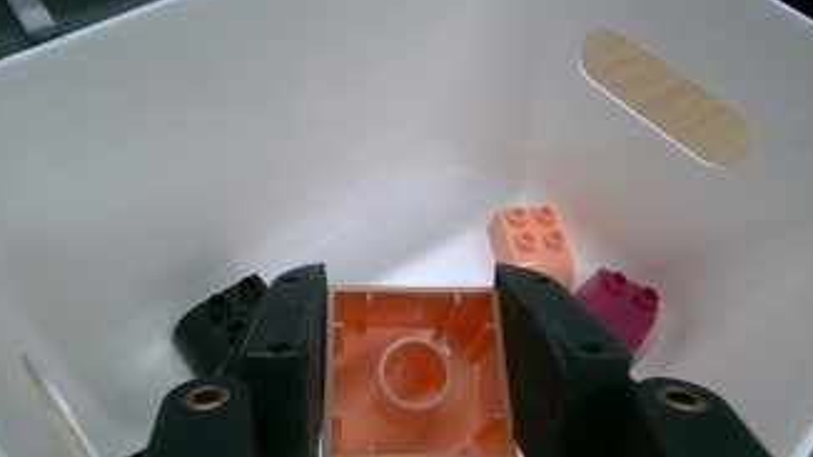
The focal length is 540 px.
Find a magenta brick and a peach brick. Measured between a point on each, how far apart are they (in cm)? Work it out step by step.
Magenta brick: pixel (617, 308), depth ~ 25.1 cm
Peach brick: pixel (534, 238), depth ~ 27.5 cm
Offset in the image plane ~ 4.6 cm
Depth offset = 27.5 - 25.1 = 2.4 cm
Distance = sqrt(offset in the image plane**2 + depth offset**2) = sqrt(4.6**2 + 2.4**2) = 5.2 cm
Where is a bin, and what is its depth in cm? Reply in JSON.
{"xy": [138, 141], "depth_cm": 17.4}
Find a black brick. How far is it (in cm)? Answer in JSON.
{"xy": [215, 320], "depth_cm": 23.6}
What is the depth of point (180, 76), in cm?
16.9
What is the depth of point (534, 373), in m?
0.083
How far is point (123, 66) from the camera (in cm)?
15.4
